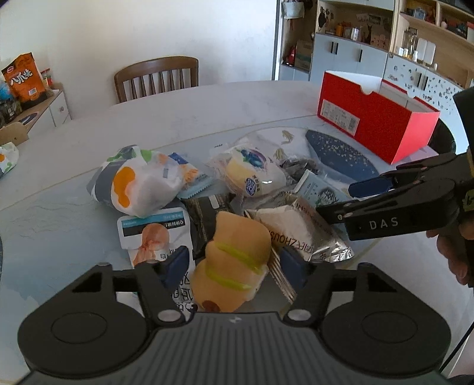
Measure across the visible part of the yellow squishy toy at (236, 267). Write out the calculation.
Actual span ~ 4.2 cm
Opposite edges: (204, 254), (263, 279)
Apparent span = sqrt((263 - 204)**2 + (279 - 254)**2) = 64 px
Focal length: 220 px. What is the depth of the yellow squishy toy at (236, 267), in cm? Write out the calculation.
Depth = focal length * actual span / apparent span = 220 * 4.2 / 64 = 14.4 cm
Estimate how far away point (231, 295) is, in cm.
13.0
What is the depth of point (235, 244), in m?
0.136
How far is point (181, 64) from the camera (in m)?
0.992
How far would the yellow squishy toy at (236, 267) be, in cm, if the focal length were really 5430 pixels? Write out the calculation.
Depth = focal length * actual span / apparent span = 5430 * 4.2 / 64 = 356.3 cm
